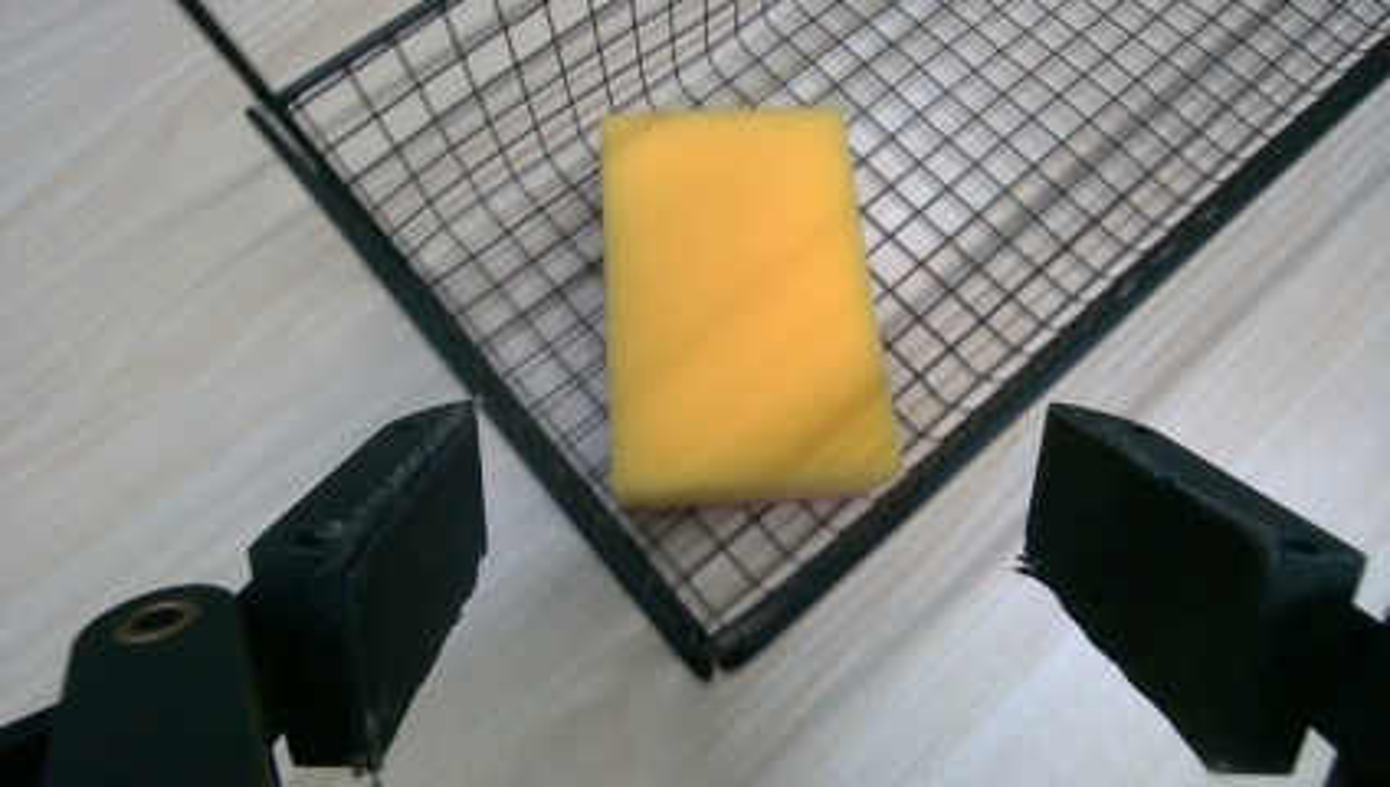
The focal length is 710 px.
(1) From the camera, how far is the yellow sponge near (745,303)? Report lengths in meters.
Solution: Its depth is about 0.176 meters.
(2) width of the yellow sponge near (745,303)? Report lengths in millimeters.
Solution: Around 66 millimeters, I'd say.
